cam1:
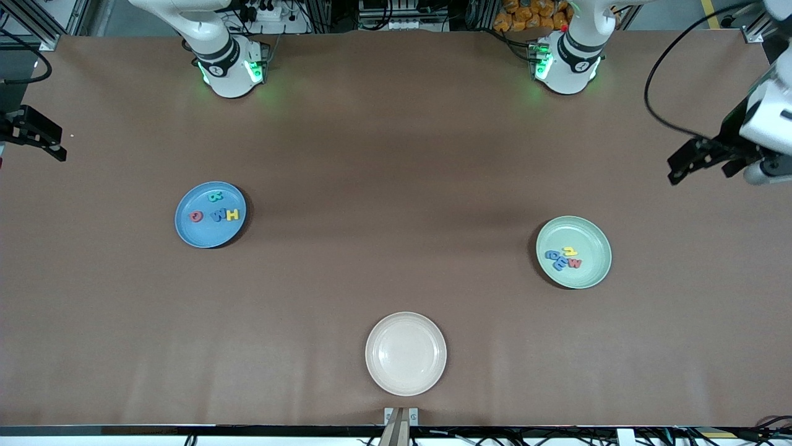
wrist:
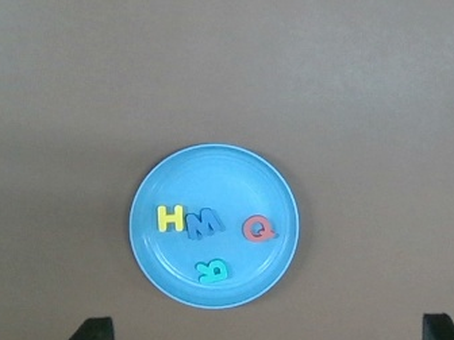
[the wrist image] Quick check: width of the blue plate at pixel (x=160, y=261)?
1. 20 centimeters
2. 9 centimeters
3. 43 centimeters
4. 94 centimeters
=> 1.
